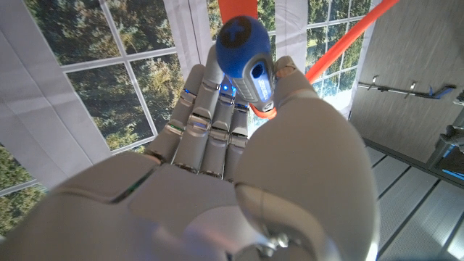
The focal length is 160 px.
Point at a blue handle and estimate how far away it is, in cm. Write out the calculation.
Position in the image: (244, 61)
Opposite edges: (221, 67), (272, 61)
Size in the image = √((272 − 221)² + (67 − 61)²) = 51 px
Real size ≈ 2.9 cm
Depth = focal length × real size / size in the image = 160 × 2.9 / 51 = 9.1 cm
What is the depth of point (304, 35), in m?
0.60
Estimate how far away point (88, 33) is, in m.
0.33
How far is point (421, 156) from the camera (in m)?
1.54
